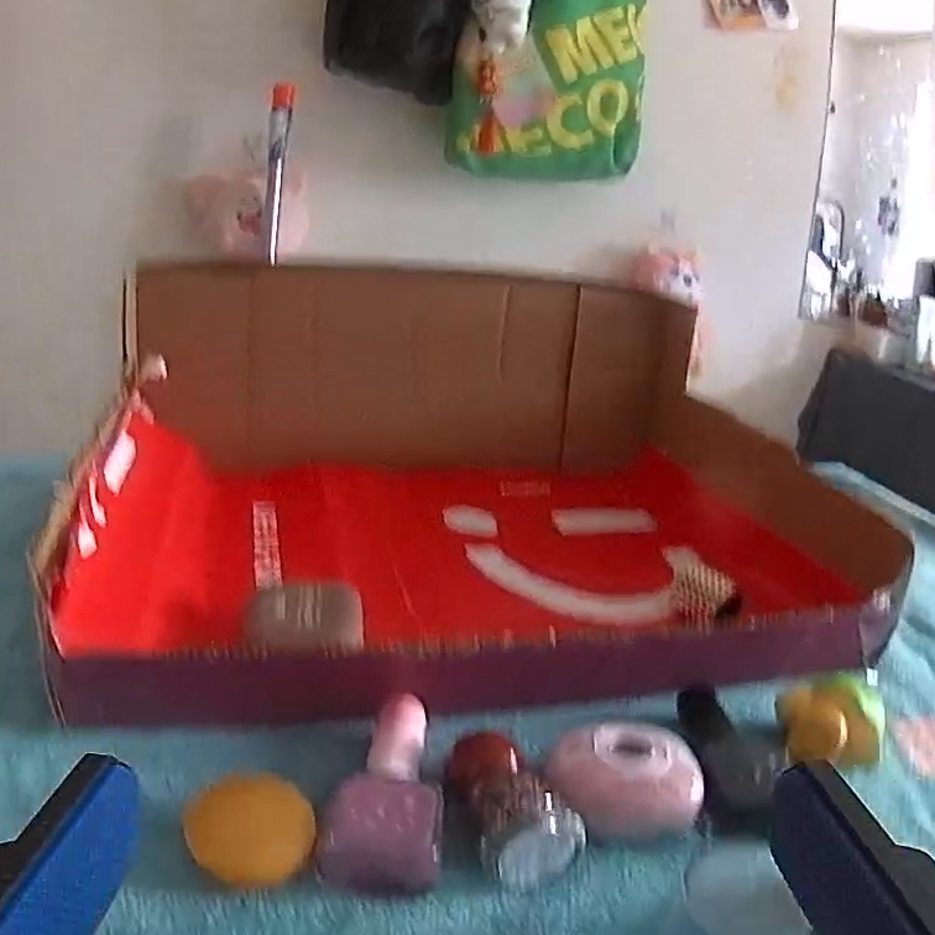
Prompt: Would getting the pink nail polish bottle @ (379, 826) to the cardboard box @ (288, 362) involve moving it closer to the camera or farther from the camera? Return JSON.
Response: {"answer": "farther"}

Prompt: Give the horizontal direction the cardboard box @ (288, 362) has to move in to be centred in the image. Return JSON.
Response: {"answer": "right"}

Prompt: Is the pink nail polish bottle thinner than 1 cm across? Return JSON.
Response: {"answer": false}

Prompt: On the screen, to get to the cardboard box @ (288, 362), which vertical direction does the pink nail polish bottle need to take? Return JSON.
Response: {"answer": "up"}

